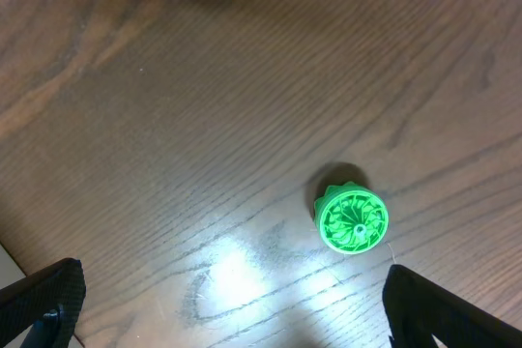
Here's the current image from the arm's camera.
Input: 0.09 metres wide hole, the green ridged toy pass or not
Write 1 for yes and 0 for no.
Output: 1
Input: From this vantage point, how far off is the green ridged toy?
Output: 0.228 metres
